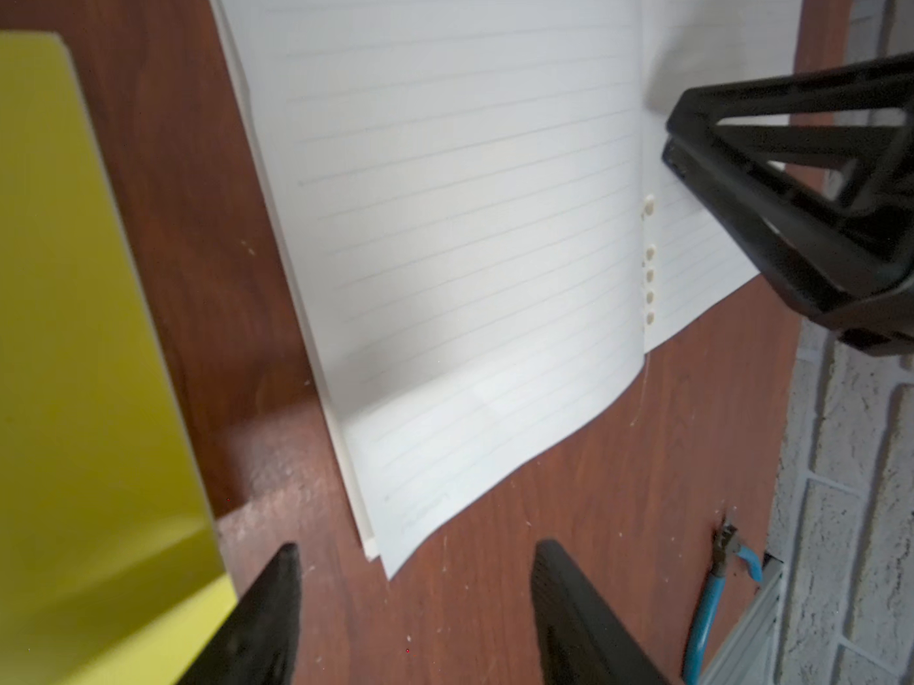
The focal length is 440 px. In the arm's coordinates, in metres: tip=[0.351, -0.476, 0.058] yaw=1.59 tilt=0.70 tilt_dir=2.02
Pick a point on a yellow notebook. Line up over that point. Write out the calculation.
Yellow notebook: at (12, 554)
Where the gripper would land: (349, 473)
Offset right in the picture ≈ -0.068 m
Offset up in the picture ≈ 0.011 m, ignoring height (the point only appears below the landing spot because of the viewpoint)
Picture right, in the arm's axes = (cos(yaw), sin(yaw)) = (cos(1.59), sin(1.59)) = (-0.019, 1.000)
Picture up, in the arm's axes = (-sin(yaw), cos(yaw)) = (-1.000, -0.019)
Move = offset right × picture right + offset up × picture up = -0.068 × (-0.019, 1.000) + 0.011 × (-1.000, -0.019) = (-0.010, -0.068) m
Target = tip + move = (0.351, -0.476) + (-0.010, -0.068) = (0.341, -0.544) m
Length of the move = √((-0.010)² + (-0.068)²) = 0.069 m
Lined up before the move (within 0.02 m)? 0.069 ≥ 0.02, so no
